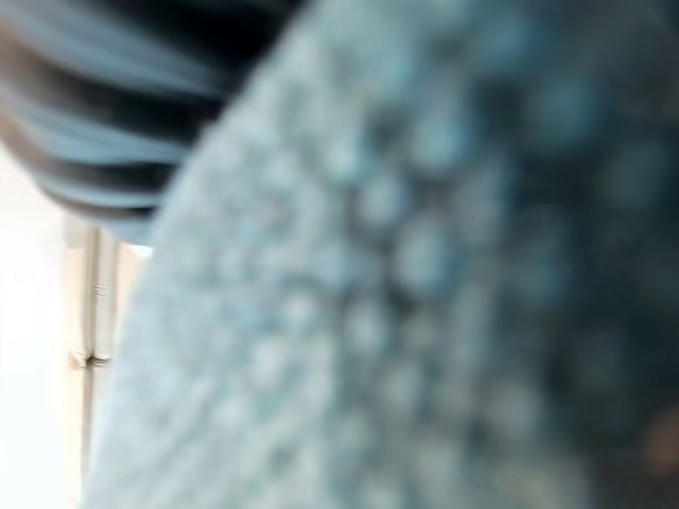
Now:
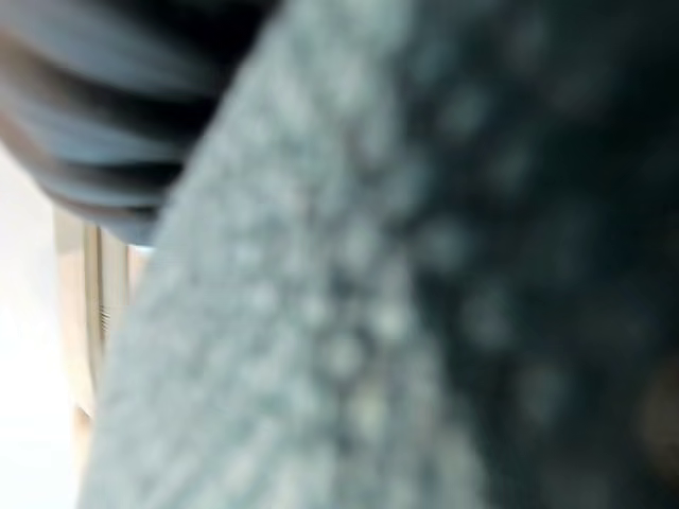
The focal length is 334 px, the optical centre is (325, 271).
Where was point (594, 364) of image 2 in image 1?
on the gripper
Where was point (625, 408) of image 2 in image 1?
on the gripper
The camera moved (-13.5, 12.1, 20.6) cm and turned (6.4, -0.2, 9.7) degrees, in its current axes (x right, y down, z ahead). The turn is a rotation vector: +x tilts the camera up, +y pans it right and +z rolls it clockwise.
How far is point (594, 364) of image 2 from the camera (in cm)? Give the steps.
Same point in image 1: it moves with the camera, so can't triangulate
Estimated depth ~ 2.9 cm
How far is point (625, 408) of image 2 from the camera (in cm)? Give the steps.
Same point in image 1: it moves with the camera, so can't triangulate
Estimated depth ~ 2.7 cm
